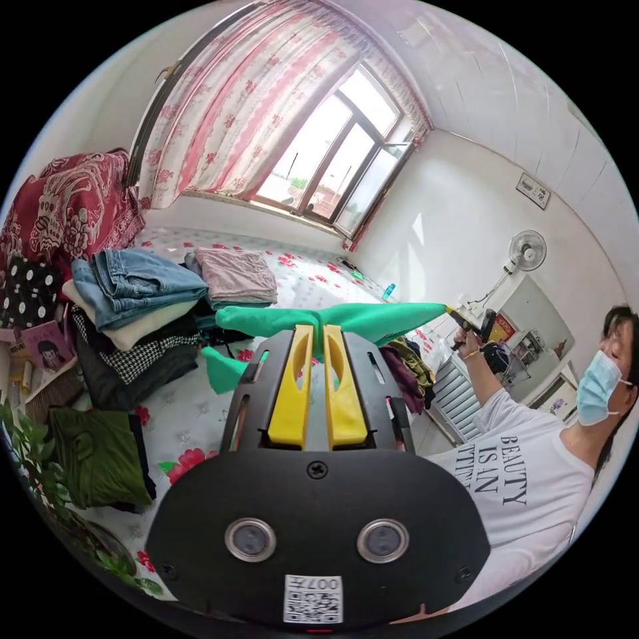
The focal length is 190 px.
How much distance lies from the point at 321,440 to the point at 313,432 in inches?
1.72

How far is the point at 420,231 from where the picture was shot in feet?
7.03

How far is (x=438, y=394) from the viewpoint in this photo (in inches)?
86.59

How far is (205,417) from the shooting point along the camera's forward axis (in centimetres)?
49.5

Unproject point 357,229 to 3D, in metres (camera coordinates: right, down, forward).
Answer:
(0.487, -1.294, 2.311)

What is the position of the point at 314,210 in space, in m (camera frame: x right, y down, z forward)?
(-0.090, -1.569, 2.290)

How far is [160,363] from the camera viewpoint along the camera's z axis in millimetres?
441

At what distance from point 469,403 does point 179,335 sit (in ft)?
9.89

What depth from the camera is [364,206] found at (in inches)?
88.24

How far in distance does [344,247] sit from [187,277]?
2.55m

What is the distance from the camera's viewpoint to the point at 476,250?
1729mm

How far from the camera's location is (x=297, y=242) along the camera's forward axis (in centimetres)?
218.0

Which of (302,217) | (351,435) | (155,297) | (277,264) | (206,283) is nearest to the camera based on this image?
(351,435)

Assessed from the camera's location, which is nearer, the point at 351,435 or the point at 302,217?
the point at 351,435

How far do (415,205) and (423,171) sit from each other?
1.880 ft

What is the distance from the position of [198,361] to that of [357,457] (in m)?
0.76

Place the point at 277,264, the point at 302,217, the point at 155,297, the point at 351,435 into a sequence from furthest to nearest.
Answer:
the point at 302,217, the point at 277,264, the point at 155,297, the point at 351,435

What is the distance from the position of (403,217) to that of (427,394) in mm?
2323

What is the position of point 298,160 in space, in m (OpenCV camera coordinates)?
(-0.253, -1.838, 1.606)

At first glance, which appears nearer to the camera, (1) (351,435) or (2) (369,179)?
(1) (351,435)

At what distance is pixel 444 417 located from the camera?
7.163ft

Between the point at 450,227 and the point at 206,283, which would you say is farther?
the point at 450,227

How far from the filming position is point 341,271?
2474 mm
